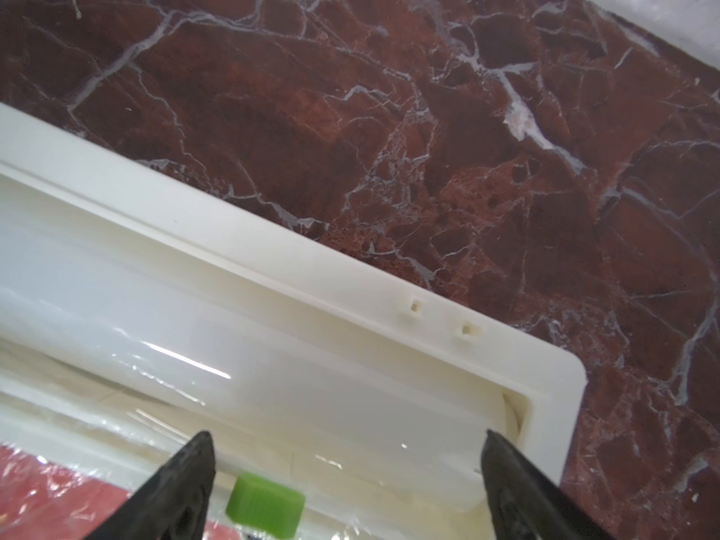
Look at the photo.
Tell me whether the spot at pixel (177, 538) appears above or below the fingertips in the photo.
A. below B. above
A.
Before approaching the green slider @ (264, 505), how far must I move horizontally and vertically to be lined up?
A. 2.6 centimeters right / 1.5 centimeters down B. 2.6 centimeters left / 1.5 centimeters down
B.
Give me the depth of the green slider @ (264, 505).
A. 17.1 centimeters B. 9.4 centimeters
B.
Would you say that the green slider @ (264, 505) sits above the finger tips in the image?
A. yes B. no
B.
